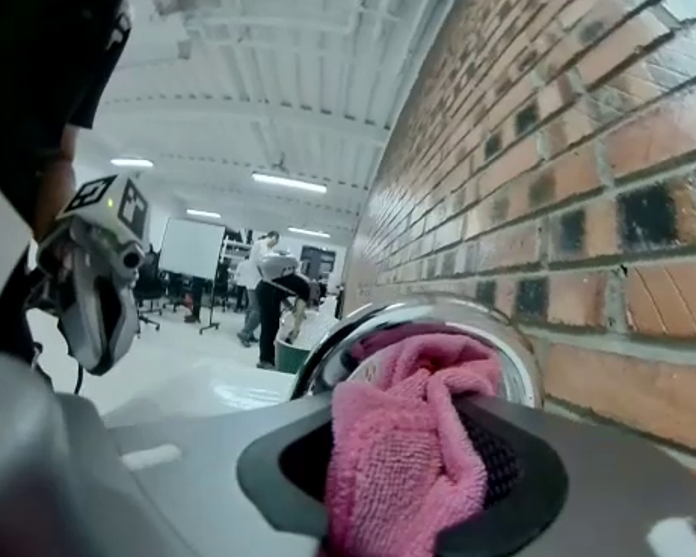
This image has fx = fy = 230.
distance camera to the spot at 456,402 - 7.1 centimeters
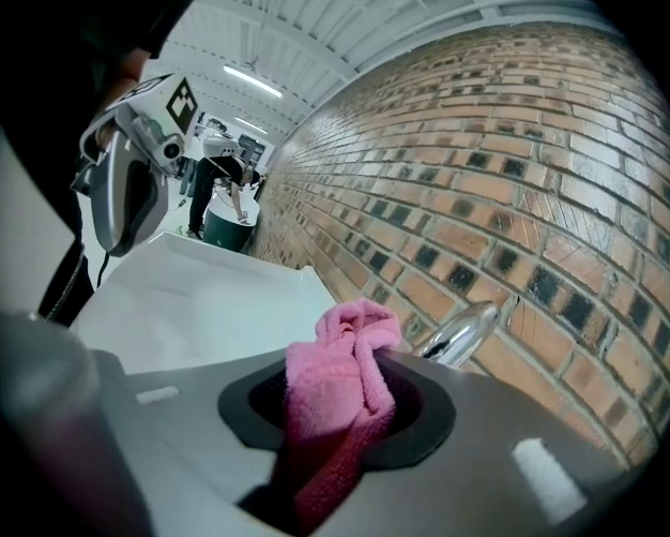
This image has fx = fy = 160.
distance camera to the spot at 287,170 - 162.8 centimeters
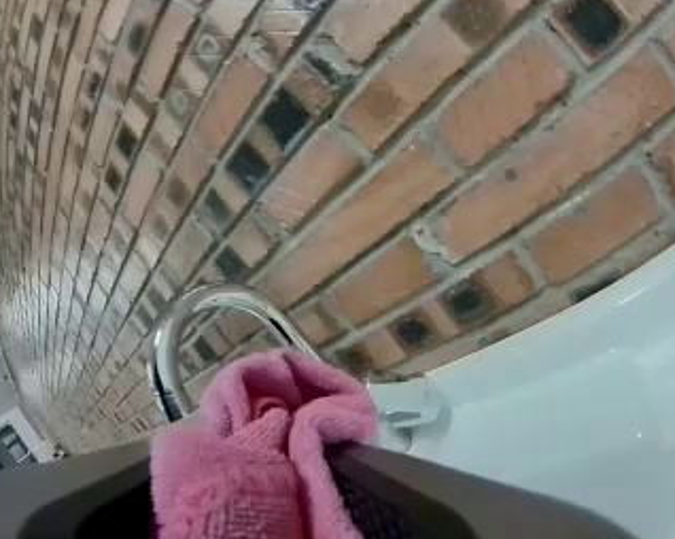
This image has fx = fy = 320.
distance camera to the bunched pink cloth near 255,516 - 6.3 centimeters
